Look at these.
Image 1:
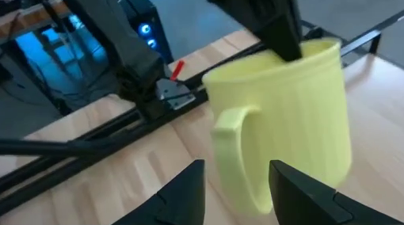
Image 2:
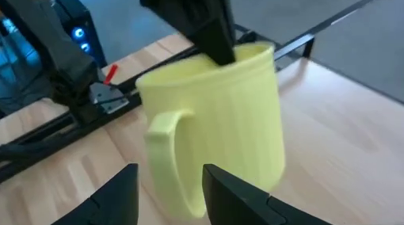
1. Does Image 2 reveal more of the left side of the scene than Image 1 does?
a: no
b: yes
a
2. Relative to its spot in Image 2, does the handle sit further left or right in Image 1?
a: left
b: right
b
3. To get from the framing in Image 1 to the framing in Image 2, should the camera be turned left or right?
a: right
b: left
a
